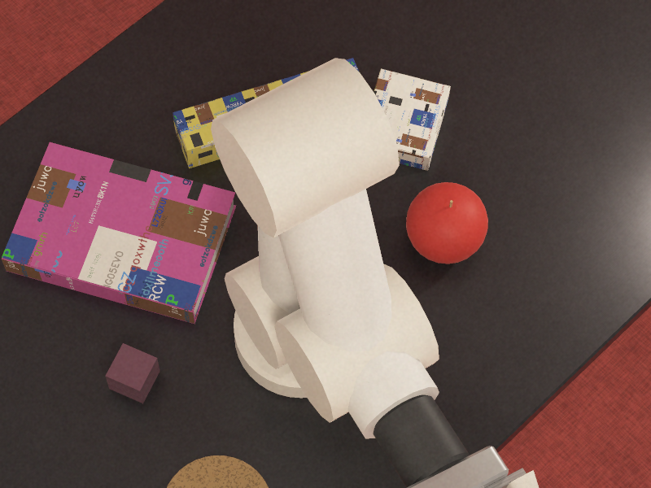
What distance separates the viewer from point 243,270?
1.33m

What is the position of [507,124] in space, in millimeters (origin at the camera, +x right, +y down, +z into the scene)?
(178, -118, 1553)

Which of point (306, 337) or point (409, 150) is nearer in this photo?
point (306, 337)

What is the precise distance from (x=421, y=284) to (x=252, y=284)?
22.0 cm

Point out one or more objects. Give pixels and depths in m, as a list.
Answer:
- book [120,232]: 1.463 m

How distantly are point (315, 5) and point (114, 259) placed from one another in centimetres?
35.1

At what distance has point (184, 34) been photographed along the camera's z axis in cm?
158.8

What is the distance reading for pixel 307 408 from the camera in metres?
1.43

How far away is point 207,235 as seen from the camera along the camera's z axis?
1.46 m

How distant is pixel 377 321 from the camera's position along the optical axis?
4.020ft

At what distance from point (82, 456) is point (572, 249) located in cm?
49.4

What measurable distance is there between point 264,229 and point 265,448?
342mm

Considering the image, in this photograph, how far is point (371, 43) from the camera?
1.59 meters

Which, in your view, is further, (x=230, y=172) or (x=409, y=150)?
(x=409, y=150)

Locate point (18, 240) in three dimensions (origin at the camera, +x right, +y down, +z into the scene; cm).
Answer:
(-28.3, -0.3, 145.8)

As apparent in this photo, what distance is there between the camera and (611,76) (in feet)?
5.18

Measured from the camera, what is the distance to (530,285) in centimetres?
148.1

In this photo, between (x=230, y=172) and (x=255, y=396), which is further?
(x=255, y=396)
